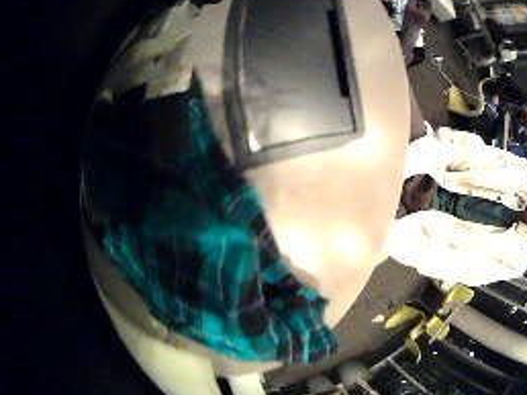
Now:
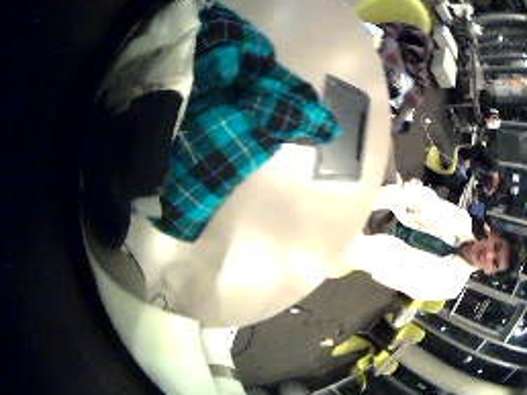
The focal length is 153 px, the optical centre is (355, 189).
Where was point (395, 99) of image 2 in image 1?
[394, 18]
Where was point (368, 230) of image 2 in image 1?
[403, 209]
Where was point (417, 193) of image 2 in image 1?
[458, 143]
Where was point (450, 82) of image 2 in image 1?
[450, 15]
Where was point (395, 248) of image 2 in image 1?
[444, 229]
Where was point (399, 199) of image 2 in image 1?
[436, 156]
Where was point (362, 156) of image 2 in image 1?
[355, 91]
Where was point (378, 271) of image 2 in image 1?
[425, 263]
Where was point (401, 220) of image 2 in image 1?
[443, 183]
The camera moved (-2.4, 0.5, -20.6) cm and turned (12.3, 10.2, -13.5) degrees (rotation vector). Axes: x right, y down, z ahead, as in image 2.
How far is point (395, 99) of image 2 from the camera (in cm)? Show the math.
In image 1: (394, 18)
Lens distortion: too large to triangulate
Estimated depth ≈ 62.3 cm
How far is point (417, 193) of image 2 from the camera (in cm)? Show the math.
In image 1: (458, 143)
Lens distortion: too large to triangulate
Estimated depth ≈ 71.4 cm
